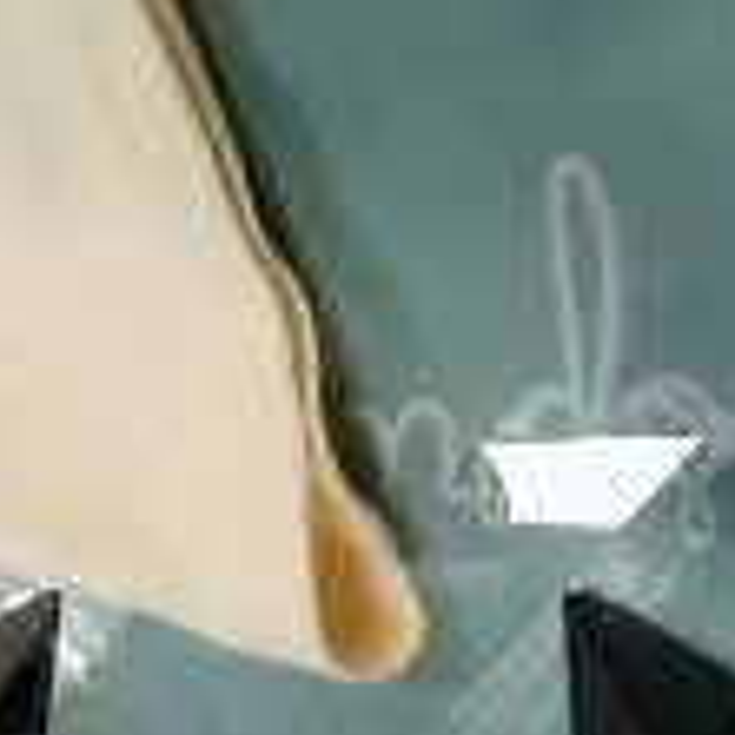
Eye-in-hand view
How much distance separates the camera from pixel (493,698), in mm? roughly 210 mm
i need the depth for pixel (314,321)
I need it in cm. roughly 18.5 cm
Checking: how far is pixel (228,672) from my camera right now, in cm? roughly 26.0 cm
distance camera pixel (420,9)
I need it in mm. roughly 140 mm
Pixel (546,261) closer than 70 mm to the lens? no
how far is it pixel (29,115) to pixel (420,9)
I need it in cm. roughly 7.1 cm
